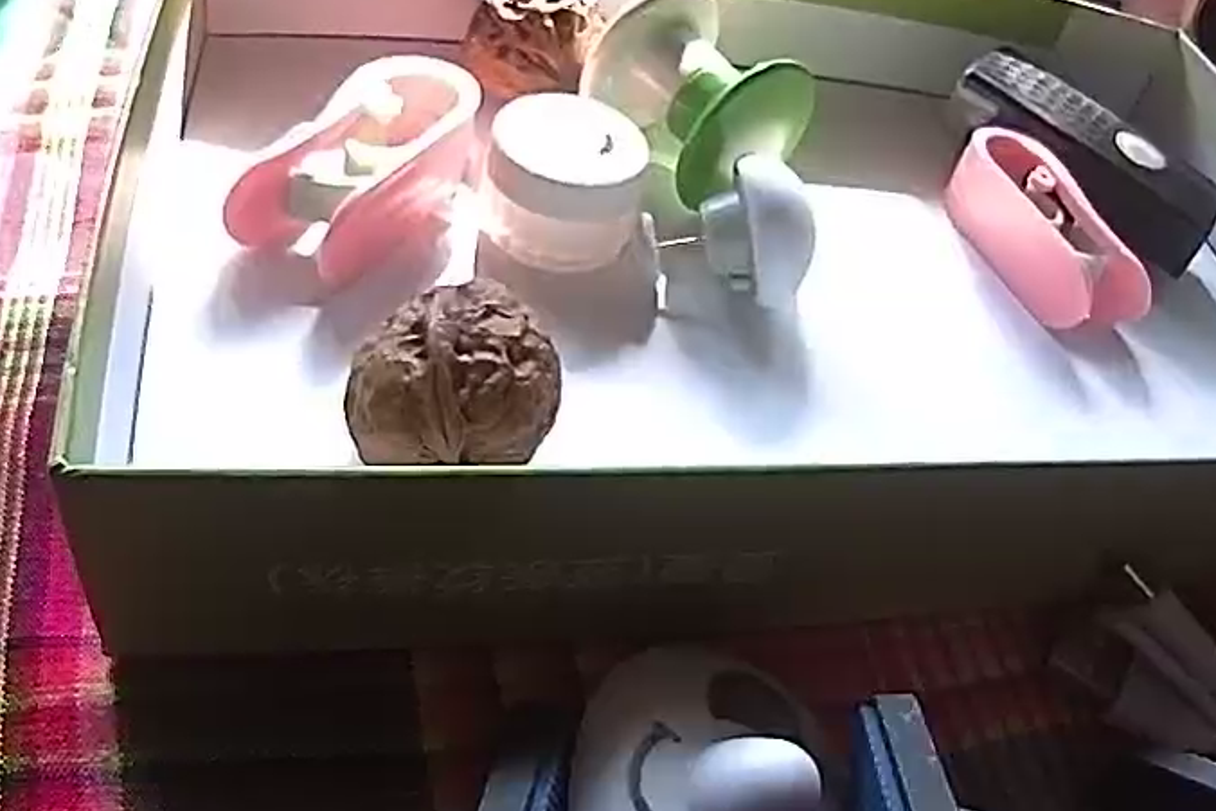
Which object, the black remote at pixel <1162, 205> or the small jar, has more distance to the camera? The black remote
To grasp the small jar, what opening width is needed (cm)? Approx. 2.6 centimetres
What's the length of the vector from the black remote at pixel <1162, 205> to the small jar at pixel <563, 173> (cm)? Approx. 13.4 centimetres
